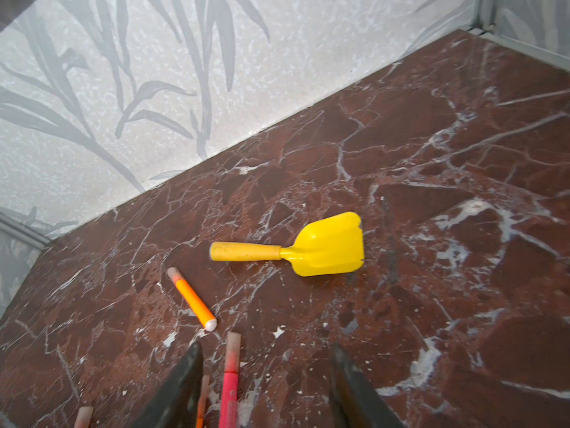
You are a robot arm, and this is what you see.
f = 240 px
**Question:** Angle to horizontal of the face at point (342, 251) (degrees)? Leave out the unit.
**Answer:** 14

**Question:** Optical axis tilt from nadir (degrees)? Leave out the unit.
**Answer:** 44

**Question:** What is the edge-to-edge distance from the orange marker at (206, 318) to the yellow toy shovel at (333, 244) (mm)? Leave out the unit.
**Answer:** 49

